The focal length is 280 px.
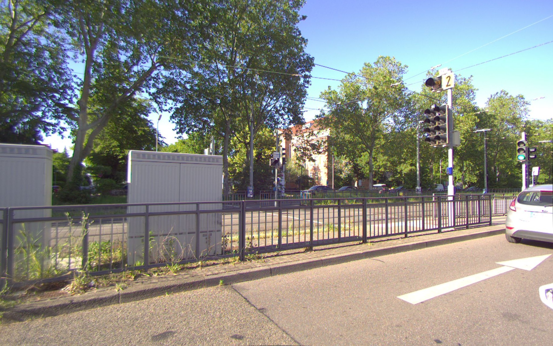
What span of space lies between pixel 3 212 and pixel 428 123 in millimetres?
9368

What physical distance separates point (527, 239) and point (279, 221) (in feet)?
21.6

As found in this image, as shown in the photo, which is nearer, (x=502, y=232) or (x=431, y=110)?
(x=502, y=232)

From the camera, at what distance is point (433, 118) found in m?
8.23

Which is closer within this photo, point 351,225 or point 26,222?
point 26,222

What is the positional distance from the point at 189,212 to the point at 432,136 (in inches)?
287

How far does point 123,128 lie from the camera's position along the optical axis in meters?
37.4

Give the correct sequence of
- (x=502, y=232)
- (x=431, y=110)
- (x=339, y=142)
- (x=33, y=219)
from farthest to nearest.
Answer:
(x=339, y=142) > (x=431, y=110) > (x=502, y=232) > (x=33, y=219)

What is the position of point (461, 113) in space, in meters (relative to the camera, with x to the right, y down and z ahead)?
(25.37, -8.21, 39.23)

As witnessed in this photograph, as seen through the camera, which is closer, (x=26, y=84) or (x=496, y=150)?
(x=26, y=84)

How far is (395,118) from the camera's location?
1413 inches

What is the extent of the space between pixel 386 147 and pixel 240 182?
90.8ft

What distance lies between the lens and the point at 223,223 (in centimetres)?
908

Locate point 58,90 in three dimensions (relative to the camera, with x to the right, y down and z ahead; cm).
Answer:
(-1581, -585, 2042)

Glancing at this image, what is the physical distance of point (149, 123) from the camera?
4130cm

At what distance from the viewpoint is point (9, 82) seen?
1942 centimetres

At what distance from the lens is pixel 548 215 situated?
598 cm

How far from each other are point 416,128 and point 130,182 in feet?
128

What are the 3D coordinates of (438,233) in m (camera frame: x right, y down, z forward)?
(3.92, 1.38, 6.97)

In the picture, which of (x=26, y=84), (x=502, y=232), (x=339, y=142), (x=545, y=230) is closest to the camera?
(x=545, y=230)

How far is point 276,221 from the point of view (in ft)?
30.9

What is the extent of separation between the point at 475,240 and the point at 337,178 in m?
50.5

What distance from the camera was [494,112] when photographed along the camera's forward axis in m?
46.2
